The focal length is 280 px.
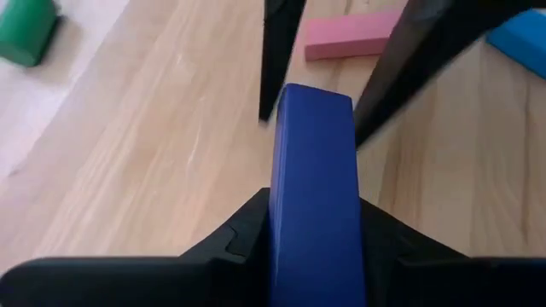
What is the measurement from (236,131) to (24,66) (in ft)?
0.653

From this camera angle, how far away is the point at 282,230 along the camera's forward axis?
71 millimetres

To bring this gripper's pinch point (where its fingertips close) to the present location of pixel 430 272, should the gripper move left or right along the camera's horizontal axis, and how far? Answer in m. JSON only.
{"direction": "right", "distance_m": 0.016}

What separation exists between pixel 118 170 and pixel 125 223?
0.123 feet

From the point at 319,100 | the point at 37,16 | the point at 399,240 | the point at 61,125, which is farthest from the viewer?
the point at 37,16

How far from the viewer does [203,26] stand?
0.728 ft

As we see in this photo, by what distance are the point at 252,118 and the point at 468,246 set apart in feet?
0.463

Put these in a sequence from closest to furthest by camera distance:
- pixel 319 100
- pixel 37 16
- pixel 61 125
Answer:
pixel 319 100
pixel 61 125
pixel 37 16

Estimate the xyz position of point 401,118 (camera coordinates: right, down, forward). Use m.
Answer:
(0.078, -0.024, 0.171)

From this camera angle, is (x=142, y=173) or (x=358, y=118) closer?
(x=358, y=118)

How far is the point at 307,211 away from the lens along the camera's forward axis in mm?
74

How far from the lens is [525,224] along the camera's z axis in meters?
0.140

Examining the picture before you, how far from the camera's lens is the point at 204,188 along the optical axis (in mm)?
168

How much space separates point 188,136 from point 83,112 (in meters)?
0.089

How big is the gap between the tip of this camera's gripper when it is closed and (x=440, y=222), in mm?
87

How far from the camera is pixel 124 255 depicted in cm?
15.8

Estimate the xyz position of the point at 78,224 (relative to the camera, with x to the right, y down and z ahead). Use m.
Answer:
(-0.122, 0.042, 0.169)

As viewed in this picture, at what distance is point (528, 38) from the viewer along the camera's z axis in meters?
0.162

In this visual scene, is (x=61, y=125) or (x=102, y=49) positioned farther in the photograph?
(x=102, y=49)

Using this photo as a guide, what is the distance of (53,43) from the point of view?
0.775 ft

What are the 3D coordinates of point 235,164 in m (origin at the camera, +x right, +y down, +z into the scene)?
(-0.024, 0.005, 0.172)

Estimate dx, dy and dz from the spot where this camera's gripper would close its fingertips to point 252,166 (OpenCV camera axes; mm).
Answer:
(-24, -13, 60)

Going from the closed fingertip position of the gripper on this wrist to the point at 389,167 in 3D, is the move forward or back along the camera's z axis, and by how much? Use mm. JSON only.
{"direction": "forward", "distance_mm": 50}

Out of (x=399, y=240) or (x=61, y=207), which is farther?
(x=61, y=207)

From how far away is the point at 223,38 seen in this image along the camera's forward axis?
8.44 inches

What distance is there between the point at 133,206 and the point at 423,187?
17.1 cm

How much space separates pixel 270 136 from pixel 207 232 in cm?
6.9
